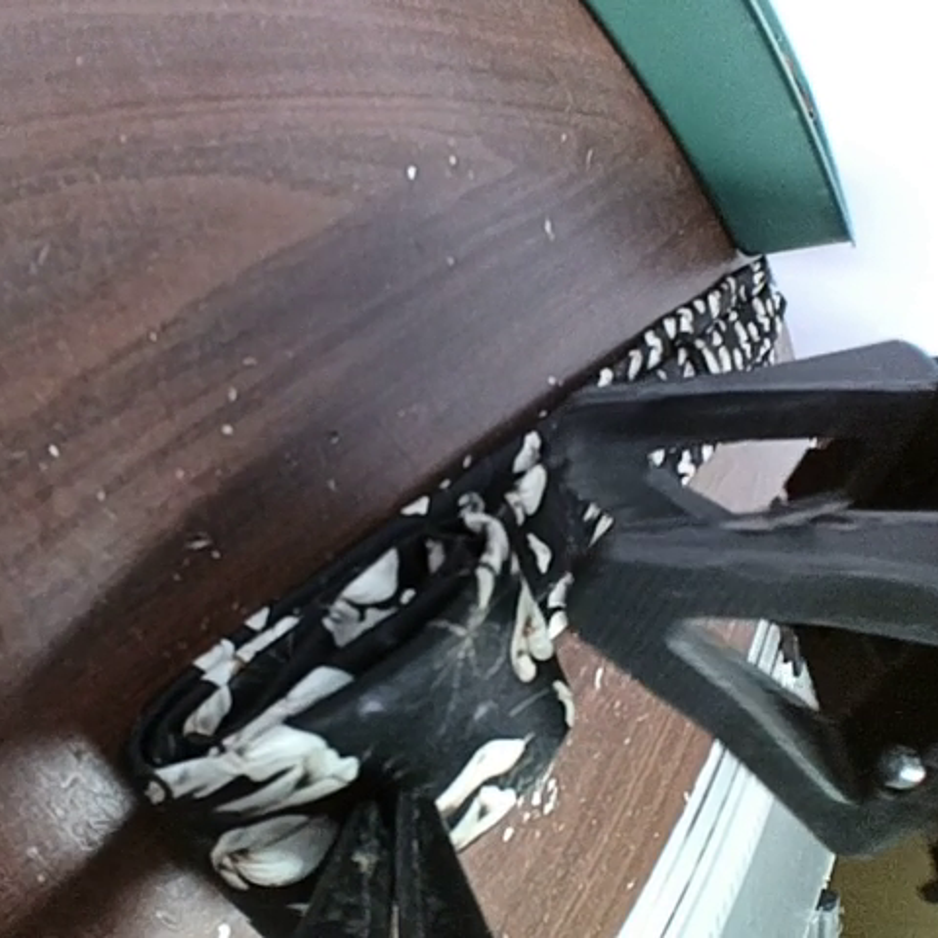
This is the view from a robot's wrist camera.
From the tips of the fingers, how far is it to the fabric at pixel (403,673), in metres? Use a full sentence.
Measured at the fingertips, my distance to the fabric at pixel (403,673) is 0.027 metres.
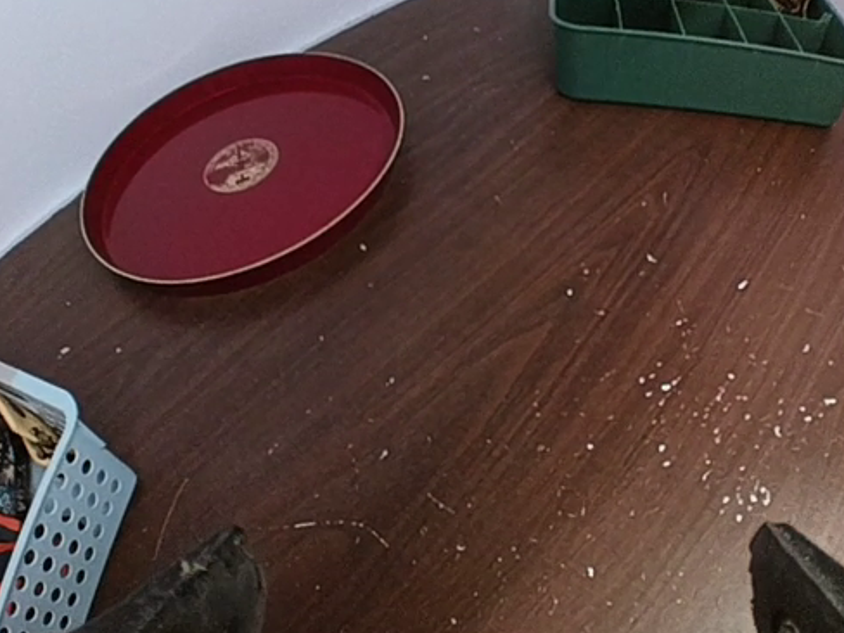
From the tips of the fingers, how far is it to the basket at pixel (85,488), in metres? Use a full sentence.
Measured at the fingertips, my distance to the basket at pixel (85,488) is 0.279 metres.
